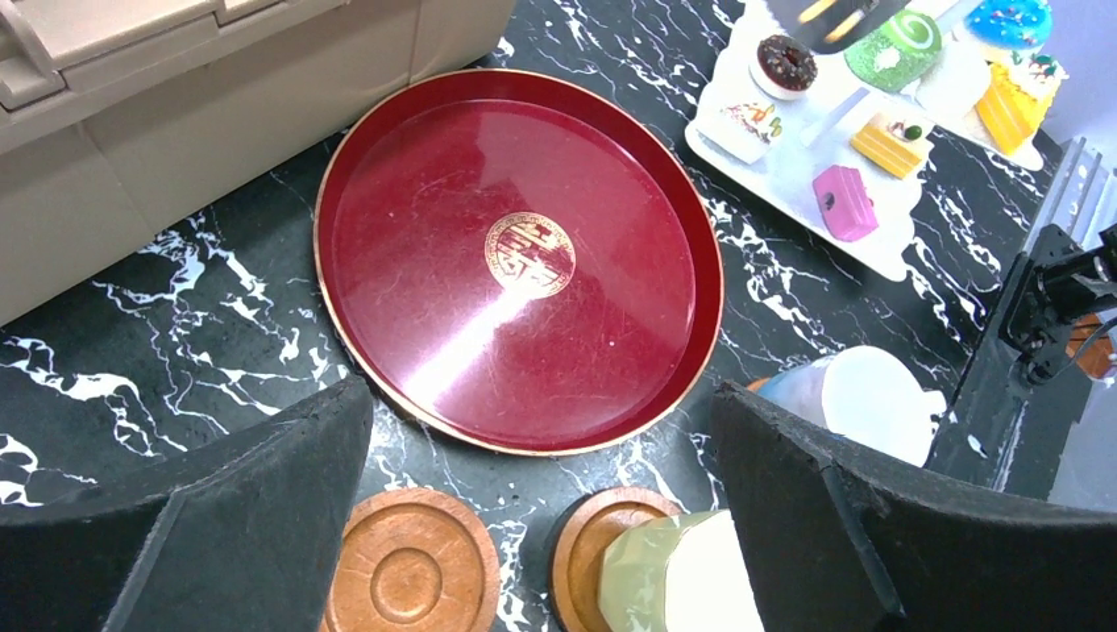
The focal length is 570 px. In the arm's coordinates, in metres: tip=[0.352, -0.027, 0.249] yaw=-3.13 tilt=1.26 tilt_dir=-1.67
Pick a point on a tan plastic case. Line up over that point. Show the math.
Tan plastic case: at (121, 131)
Where the gripper would land: (425, 476)
Gap right in the picture ≈ -0.164 m
Gap up in the picture ≈ 0.137 m
Picture right, in the arm's axes = (cos(yaw), sin(yaw)) = (cos(-3.13), sin(-3.13)) = (-1.000, -0.012)
Picture up, in the arm's axes = (-sin(yaw), cos(yaw)) = (0.012, -1.000)
Move = gap right * picture right + gap up * picture up = -0.164 * (-1.000, -0.012) + 0.137 * (0.012, -1.000) = (0.166, -0.135) m
New position = tip + move = (0.352, -0.027) + (0.166, -0.135) = (0.518, -0.162) m
Distance to move = sqrt(0.166^2 + (-0.135)^2) = 0.214 m
Already lined up (within 0.02 m)? 0.214 >= 0.02, so no
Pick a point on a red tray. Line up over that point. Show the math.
Red tray: at (518, 256)
Where the gripper would land: (425, 476)
Gap right in the picture ≈ 0.055 m
Gap up in the picture ≈ 0.160 m
Picture right, in the arm's axes = (cos(yaw), sin(yaw)) = (cos(-3.13), sin(-3.13)) = (-1.000, -0.012)
Picture up, in the arm's axes = (-sin(yaw), cos(yaw)) = (0.012, -1.000)
Move = gap right * picture right + gap up * picture up = 0.055 * (-1.000, -0.012) + 0.160 * (0.012, -1.000) = (-0.053, -0.161) m
New position = tip + move = (0.352, -0.027) + (-0.053, -0.161) = (0.299, -0.188) m
Distance to move = sqrt((-0.053)^2 + (-0.161)^2) = 0.169 m
Already lined up (within 0.02 m)? 0.169 >= 0.02, so no
